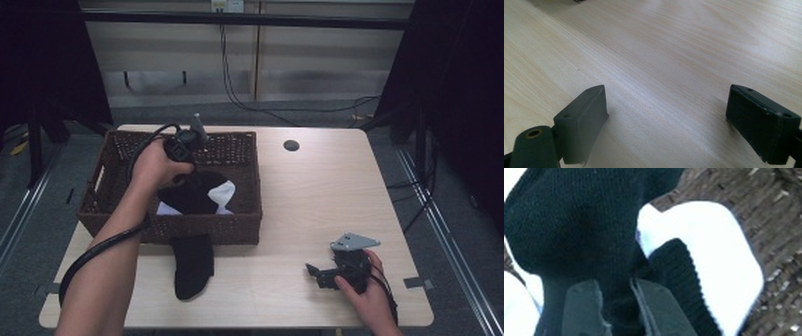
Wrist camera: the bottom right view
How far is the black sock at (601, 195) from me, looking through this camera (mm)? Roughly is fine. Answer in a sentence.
The black sock at (601, 195) sits about 107 mm away.

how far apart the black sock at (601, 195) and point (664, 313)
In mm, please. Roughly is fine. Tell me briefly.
approx 40 mm

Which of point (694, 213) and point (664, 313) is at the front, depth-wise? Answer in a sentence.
Point (664, 313) sits closer.

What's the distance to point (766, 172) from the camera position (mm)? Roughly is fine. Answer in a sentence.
It's about 242 mm away.

